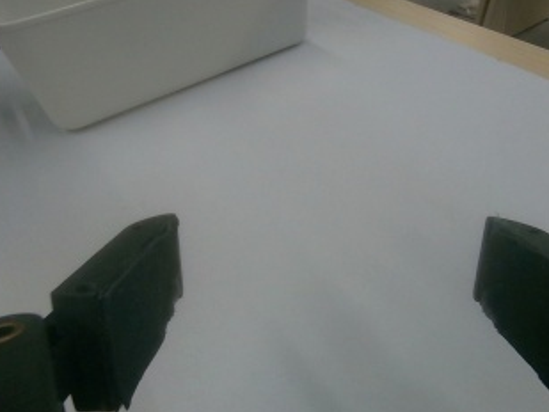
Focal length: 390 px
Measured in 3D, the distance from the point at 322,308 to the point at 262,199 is 8.9 cm.
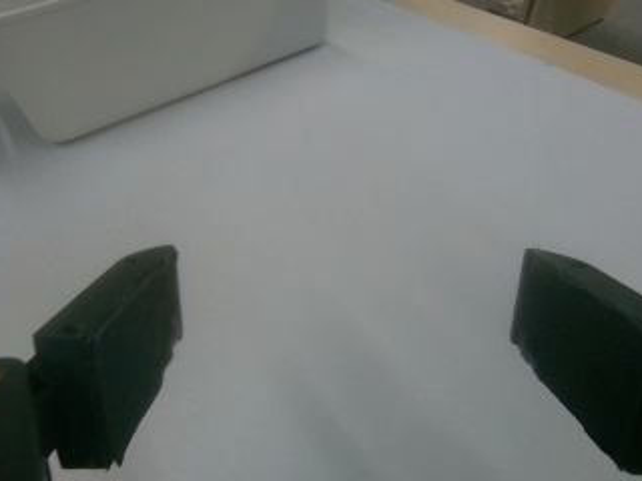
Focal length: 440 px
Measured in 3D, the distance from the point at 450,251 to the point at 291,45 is 24.3 cm.
